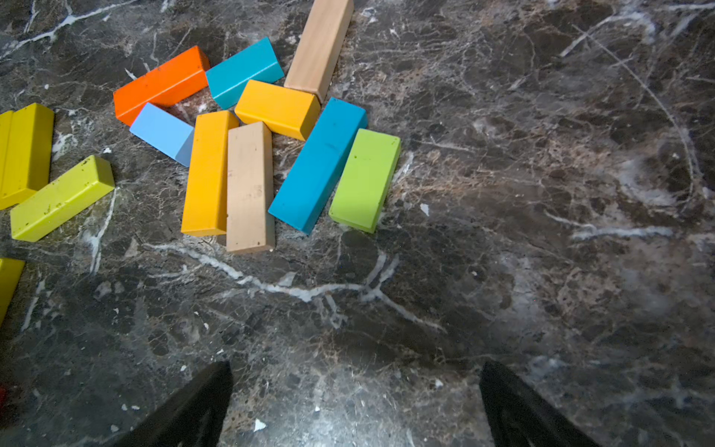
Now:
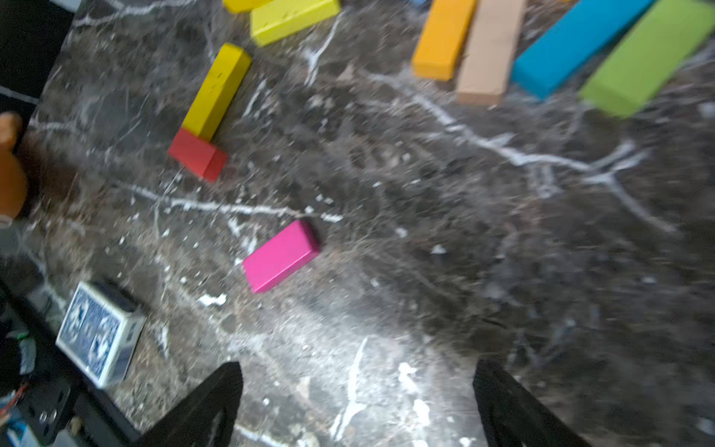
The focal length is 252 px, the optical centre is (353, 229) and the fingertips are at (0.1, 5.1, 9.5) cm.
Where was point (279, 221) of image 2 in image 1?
out of view
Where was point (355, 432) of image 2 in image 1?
out of view
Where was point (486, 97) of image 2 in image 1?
[257, 248]
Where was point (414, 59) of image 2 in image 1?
[181, 229]
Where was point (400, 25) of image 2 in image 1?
[175, 188]
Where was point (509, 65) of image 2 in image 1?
[265, 215]
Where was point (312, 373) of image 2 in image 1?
out of view
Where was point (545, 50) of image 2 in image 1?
[289, 194]
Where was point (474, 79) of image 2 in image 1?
[239, 236]
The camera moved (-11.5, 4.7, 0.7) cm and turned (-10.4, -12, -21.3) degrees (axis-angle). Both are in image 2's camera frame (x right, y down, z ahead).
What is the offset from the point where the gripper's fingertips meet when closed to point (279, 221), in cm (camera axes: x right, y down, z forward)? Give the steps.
Same point in image 1: out of view, so can't triangulate
Estimated depth ≈ 22.2 cm
Right of the camera = (x − centre x) × depth ÷ focal length = (279 − 353) × 22.2 ÷ 252 = -6.5 cm
Down from the camera = (y − centre y) × depth ÷ focal length = (221 − 229) × 22.2 ÷ 252 = -0.7 cm
From the fingertips = (right, down, depth) − fingertips = (-6.5, -0.7, 22.2) − (0.1, 5.1, 9.5) = (-6.6, -5.8, 12.7) cm
Would closing now pinch that exact spot? no
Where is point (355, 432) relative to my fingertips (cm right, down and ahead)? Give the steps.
Same point in image 1: out of view, so can't triangulate
Estimated depth ≈ 17.6 cm
Right of the camera ≈ 0.1 cm
Down from the camera ≈ 13.3 cm
From the fingertips = (right, down, depth) − fingertips = (0.1, 13.3, 17.6) − (0.1, 5.1, 9.5) = (0.0, 8.2, 8.1) cm
Would closing now pinch that exact spot? no
